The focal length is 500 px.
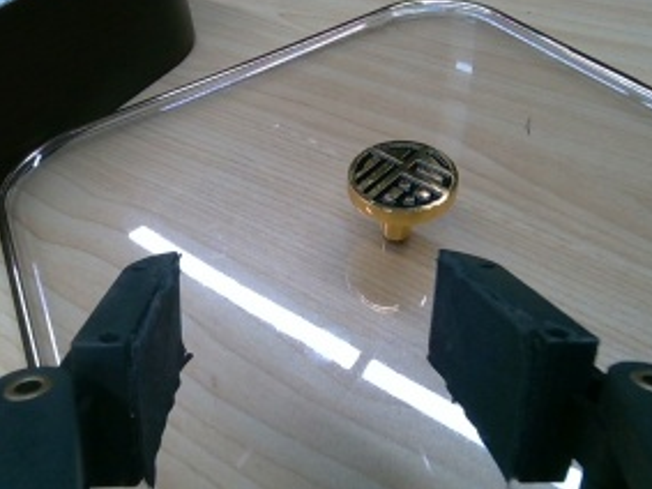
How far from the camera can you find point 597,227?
0.18m

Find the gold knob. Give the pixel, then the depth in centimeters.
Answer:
[402,185], 15.3 centimeters

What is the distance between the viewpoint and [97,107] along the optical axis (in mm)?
225

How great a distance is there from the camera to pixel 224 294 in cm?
16.4

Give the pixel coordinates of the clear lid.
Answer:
[581,321]

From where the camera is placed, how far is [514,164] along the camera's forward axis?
0.655 ft

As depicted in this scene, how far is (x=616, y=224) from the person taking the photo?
0.18 meters

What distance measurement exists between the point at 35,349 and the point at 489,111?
0.20 m

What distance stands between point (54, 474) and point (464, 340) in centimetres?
6.6

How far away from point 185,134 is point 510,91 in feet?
0.47

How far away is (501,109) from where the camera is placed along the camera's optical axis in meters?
0.22

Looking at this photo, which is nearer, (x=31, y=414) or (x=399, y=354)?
(x=31, y=414)

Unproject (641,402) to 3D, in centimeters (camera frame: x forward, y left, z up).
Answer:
(6.5, -3.8, -1.9)

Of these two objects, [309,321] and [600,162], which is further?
[600,162]

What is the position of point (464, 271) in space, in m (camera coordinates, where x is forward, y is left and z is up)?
(0.091, -0.024, -0.005)

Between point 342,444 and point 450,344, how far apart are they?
0.05 metres

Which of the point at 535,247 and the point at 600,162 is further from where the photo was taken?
the point at 600,162

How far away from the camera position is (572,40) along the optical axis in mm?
255

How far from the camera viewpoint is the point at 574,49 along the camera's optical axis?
0.809 feet
